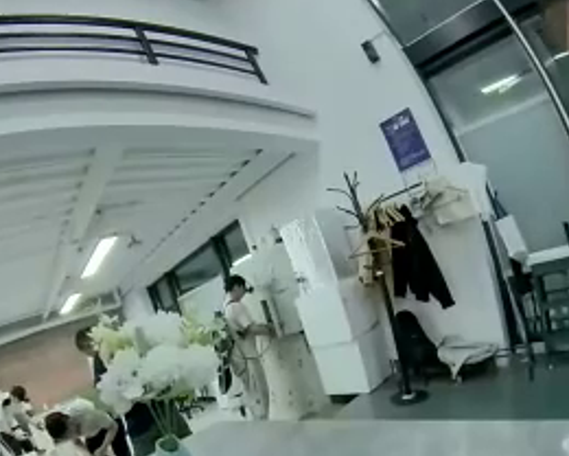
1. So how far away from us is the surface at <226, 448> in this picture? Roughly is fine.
0.6 m
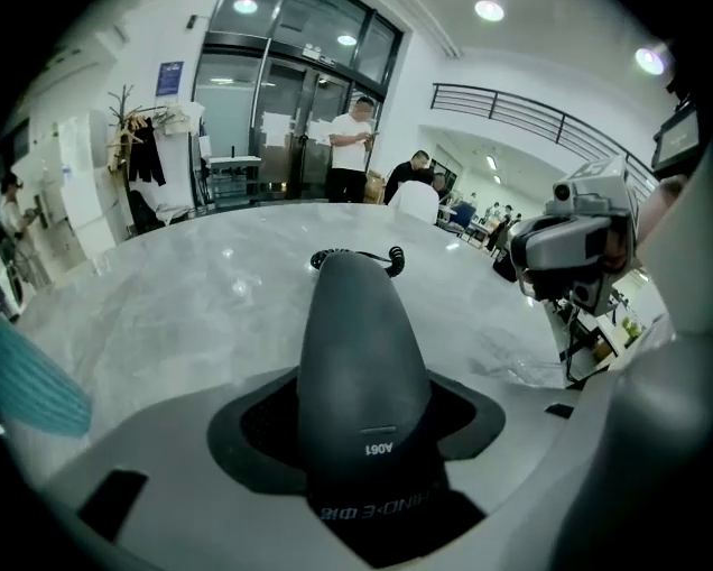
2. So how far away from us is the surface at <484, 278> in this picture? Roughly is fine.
0.3 m
